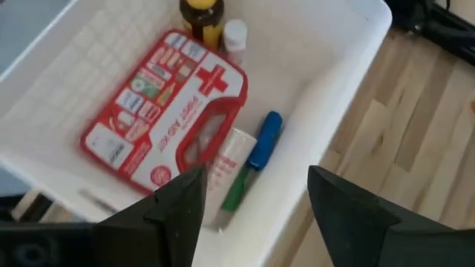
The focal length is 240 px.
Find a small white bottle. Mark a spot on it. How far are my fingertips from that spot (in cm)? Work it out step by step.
Where the fingertips would meet: pixel (261, 177), depth ≈ 11.0 cm
Small white bottle: pixel (235, 33), depth ≈ 39.1 cm
Ahead = object depth − fingertip depth = 39.1 − 11.0 = 28.1 cm
Right of the fingertips ≈ -1.6 cm
Down from the fingertips ≈ -18.5 cm
Total distance = √(ahead² + right² + down²) = √(28.1² + (-1.6)² + (-18.5)²) = 33.7 cm
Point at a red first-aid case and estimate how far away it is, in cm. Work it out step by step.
Pixel: (164, 111)
Edge pixels: (124, 179), (216, 54)
Size in the image = √((216 − 124)² + (179 − 54)²) = 155 px
Real size ≈ 23.0 cm
Depth = focal length × real size / size in the image = 240 × 23.0 / 155 = 35.6 cm
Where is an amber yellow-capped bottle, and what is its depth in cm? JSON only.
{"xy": [202, 13], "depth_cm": 36.0}
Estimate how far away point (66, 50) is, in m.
0.25
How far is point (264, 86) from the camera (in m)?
0.47
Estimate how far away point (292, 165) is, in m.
0.28
